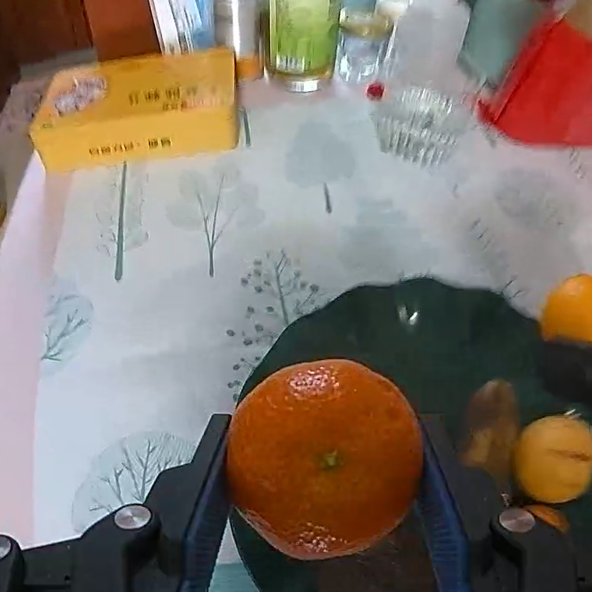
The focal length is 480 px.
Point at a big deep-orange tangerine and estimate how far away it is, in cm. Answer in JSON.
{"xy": [326, 445], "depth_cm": 9.4}
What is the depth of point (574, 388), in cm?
12.6
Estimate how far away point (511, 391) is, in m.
0.246
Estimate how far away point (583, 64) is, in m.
0.321
